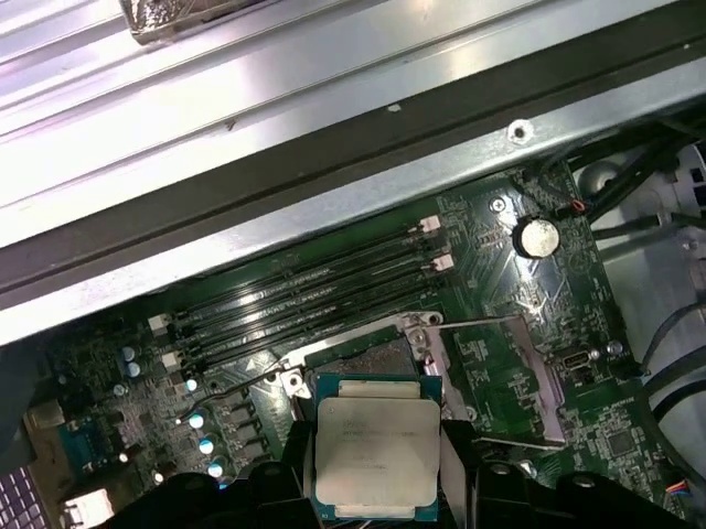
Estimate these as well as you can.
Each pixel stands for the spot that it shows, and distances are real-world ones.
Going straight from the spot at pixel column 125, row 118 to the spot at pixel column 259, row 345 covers 16.0 centimeters.
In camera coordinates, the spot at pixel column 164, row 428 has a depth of 24.3 centimeters.
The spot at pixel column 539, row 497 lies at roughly 10.6 centimeters from the camera.
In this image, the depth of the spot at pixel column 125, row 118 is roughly 26.2 centimeters.
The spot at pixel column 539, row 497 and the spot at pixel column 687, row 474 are 18.9 centimeters apart.
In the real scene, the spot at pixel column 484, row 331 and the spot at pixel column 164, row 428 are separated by 18.6 centimeters, point to point.
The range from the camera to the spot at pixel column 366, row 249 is 23.6 centimeters.
